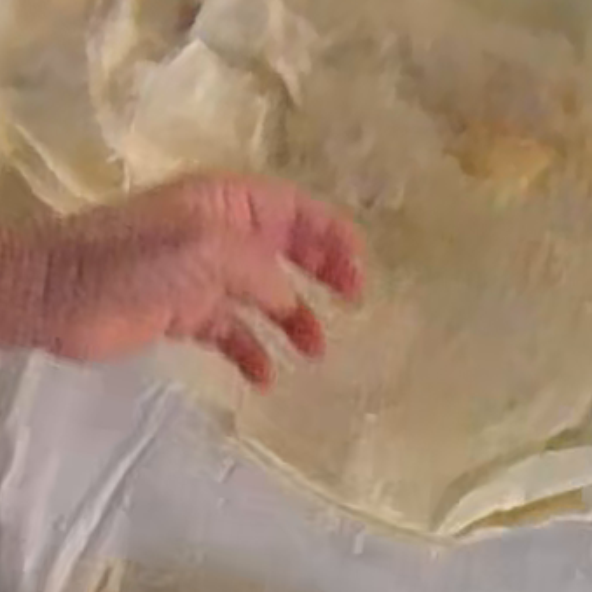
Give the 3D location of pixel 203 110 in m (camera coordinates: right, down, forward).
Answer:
(-0.047, -0.095, 0.627)

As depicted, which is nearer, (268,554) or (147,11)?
(268,554)

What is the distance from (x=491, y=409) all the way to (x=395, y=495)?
0.061m

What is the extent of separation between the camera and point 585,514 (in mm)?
534

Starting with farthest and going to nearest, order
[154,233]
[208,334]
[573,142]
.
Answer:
1. [573,142]
2. [208,334]
3. [154,233]

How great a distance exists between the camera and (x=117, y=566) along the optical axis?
537 mm

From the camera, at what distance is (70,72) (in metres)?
0.650

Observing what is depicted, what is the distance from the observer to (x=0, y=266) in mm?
449

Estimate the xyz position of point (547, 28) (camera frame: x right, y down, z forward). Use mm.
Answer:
(137, -145, 645)

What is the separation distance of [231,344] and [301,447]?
0.246 ft

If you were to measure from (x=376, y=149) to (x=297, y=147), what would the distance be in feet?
0.137

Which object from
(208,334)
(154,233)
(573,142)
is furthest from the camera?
(573,142)

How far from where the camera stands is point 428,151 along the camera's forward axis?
24.44 inches

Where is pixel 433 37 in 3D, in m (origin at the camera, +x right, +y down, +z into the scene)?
(0.074, -0.138, 0.641)

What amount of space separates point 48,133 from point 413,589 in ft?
0.980

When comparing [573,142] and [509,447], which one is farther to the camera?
[573,142]

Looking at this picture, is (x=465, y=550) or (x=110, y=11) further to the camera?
(x=110, y=11)

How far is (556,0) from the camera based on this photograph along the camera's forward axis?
25.49 inches

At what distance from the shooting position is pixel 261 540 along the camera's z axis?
1.780 ft

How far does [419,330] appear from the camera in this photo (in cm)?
57.0

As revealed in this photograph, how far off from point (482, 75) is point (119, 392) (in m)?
0.254

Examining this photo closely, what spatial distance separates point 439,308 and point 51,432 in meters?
0.203

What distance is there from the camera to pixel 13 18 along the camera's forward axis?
0.666 metres
